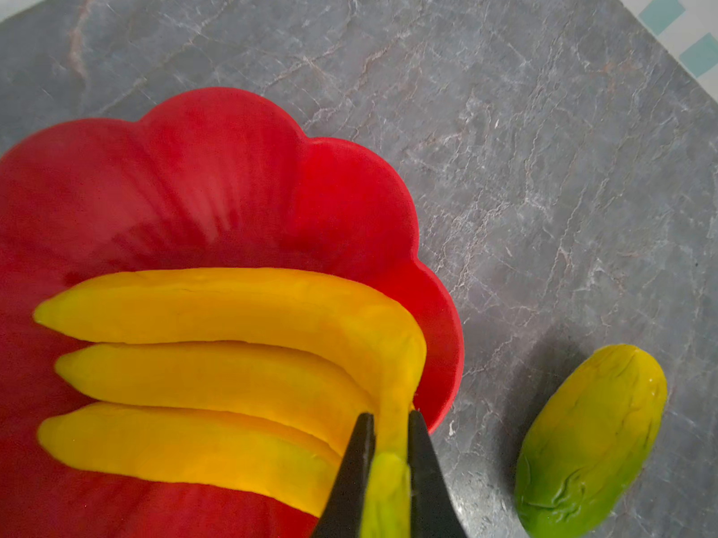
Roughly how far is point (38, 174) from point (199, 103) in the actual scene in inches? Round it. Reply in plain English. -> Somewhere around 3 inches.
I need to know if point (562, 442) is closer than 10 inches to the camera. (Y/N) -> Y
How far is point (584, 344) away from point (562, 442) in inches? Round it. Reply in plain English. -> Around 3 inches.
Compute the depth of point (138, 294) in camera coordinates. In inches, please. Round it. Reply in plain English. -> Around 6 inches.
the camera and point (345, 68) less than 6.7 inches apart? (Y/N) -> N
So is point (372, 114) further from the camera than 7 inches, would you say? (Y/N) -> Y
